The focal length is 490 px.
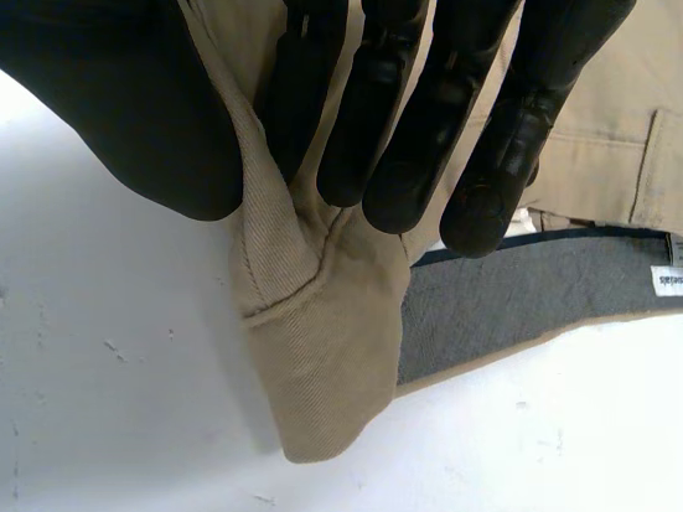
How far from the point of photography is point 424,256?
0.598 feet

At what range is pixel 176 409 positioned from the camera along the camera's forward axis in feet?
0.46

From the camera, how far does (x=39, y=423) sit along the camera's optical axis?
0.12m

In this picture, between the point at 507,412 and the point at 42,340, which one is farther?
the point at 507,412

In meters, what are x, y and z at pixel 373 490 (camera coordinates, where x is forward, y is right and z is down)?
(0.168, 0.011, 0.080)

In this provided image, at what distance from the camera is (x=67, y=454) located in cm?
12.7

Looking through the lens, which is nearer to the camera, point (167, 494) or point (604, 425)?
point (167, 494)

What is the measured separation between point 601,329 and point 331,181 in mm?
180

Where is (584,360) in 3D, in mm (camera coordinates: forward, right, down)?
(235, 115, 49)

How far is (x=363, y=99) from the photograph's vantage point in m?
0.13

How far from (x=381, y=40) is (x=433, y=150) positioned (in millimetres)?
33

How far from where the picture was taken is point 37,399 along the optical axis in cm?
12.6

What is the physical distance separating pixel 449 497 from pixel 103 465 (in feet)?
0.40

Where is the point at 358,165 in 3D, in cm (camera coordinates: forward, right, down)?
(13.0, 0.5, -2.4)

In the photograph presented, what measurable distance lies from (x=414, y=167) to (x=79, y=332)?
0.331 ft

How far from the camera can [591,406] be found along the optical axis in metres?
0.23

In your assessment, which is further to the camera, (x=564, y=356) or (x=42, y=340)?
(x=564, y=356)

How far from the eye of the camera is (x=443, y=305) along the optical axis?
0.18 metres

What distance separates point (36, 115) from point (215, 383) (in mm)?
95

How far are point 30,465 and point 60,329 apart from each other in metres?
0.04

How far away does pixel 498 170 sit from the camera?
0.386 feet
